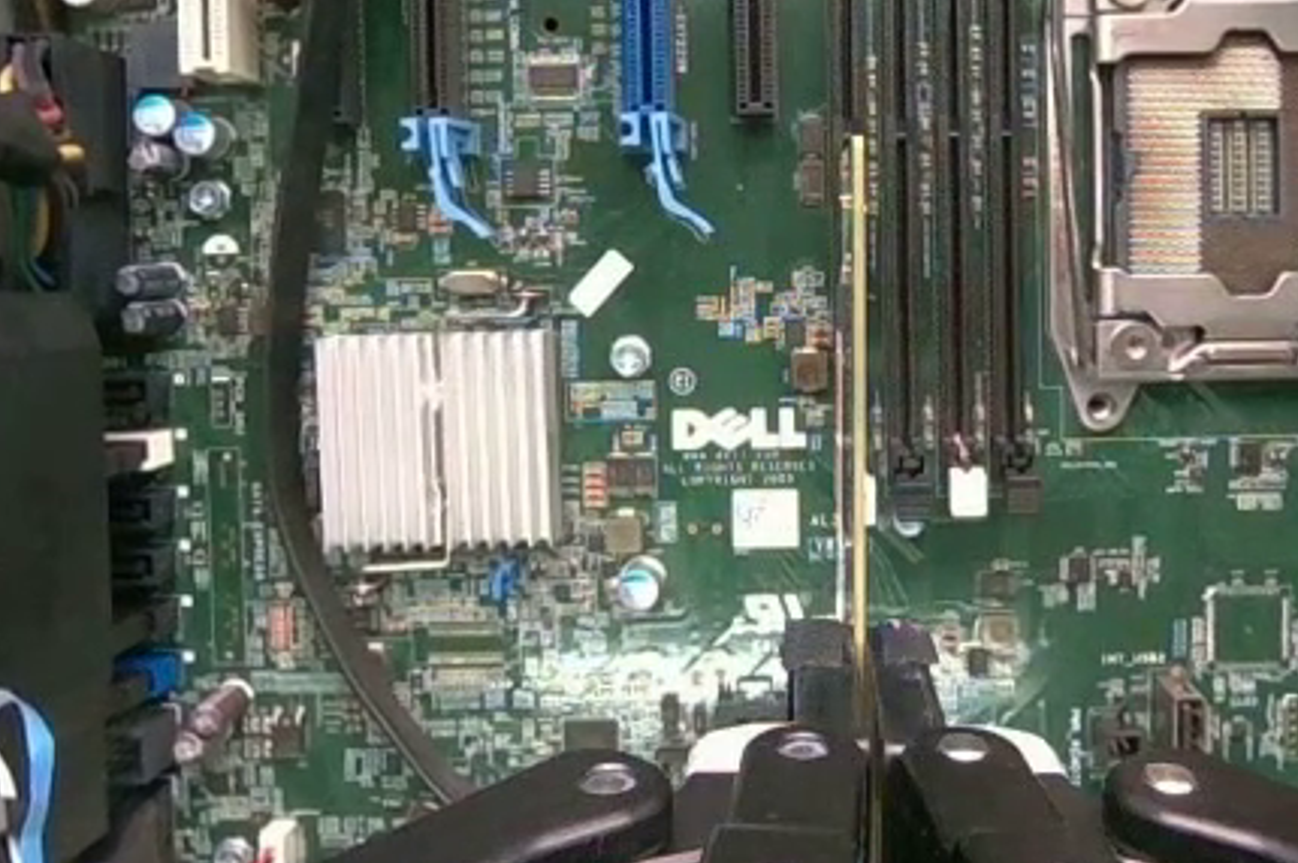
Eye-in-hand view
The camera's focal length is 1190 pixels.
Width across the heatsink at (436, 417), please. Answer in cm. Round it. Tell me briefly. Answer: 4 cm or so.
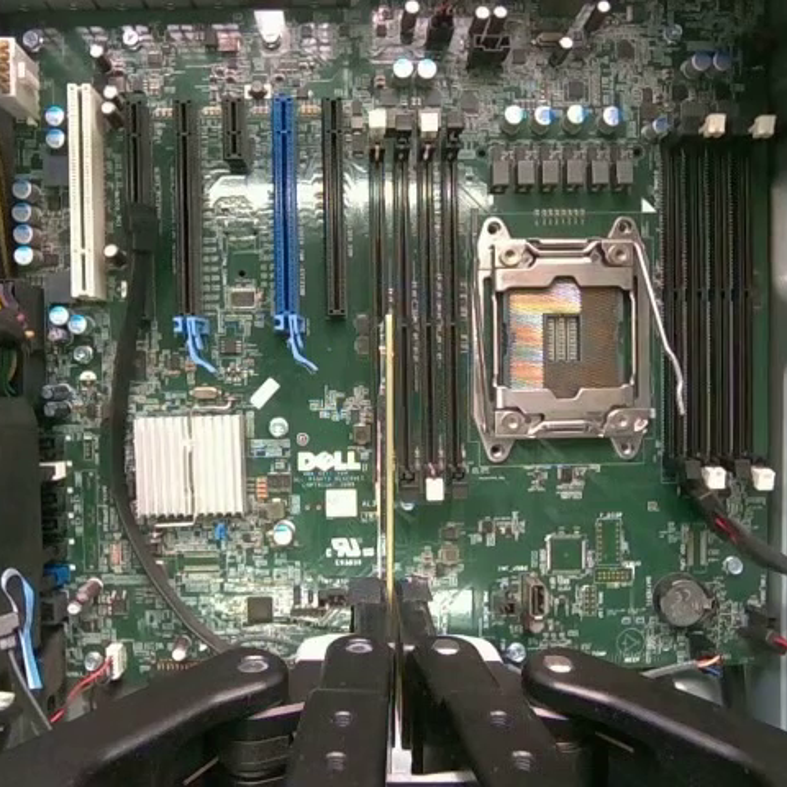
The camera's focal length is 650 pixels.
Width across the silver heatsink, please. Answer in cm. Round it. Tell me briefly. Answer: 4 cm or so.
